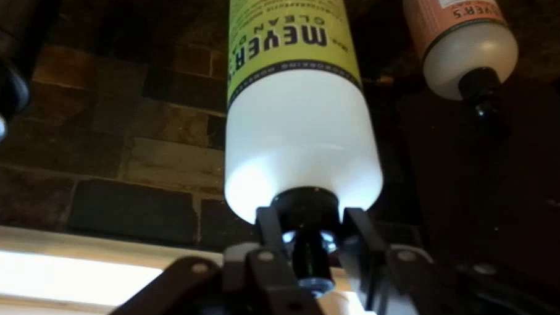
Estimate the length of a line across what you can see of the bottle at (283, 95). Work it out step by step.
Physical size ≈ 5.7 cm
Edge pixels: (228, 95), (363, 95)
Size in pixels = 363 − 228 = 135 px
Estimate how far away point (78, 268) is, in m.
0.316
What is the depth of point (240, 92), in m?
0.192
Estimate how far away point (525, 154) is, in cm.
37.7
